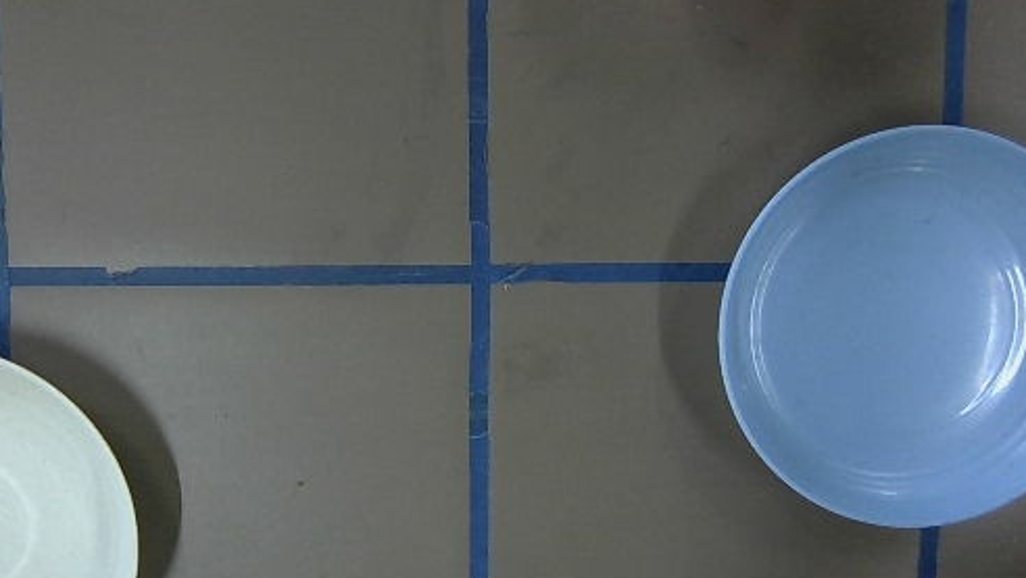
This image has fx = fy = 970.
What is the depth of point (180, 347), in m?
0.502
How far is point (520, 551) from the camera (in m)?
0.514
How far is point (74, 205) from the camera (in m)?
0.494
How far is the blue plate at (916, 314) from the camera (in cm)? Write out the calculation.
Actual size ≈ 19.9 cm
Opposite edges: (916, 126), (916, 524)
Size in the image = 524 - 126 = 398 px
Depth = focal length · actual size / size in the image = 970 · 19.9 / 398 = 48.5 cm
